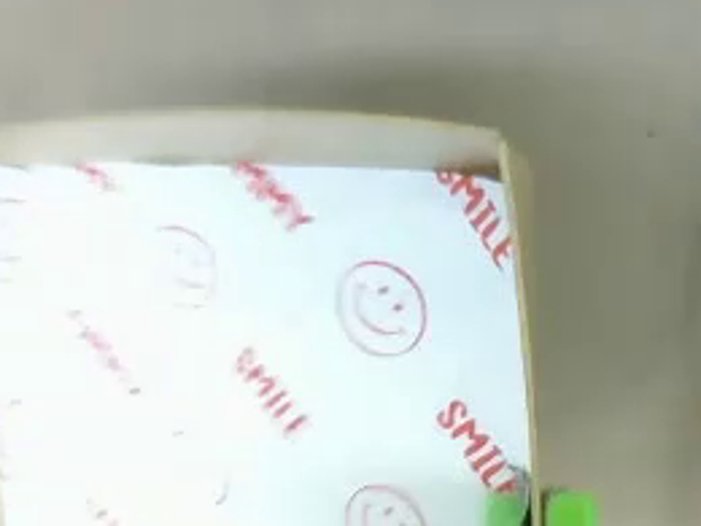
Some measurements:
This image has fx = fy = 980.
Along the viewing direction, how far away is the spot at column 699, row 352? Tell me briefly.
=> 30.8cm or so.
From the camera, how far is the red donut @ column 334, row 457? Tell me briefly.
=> I can't answer that: there isn't a red donut in the photo.
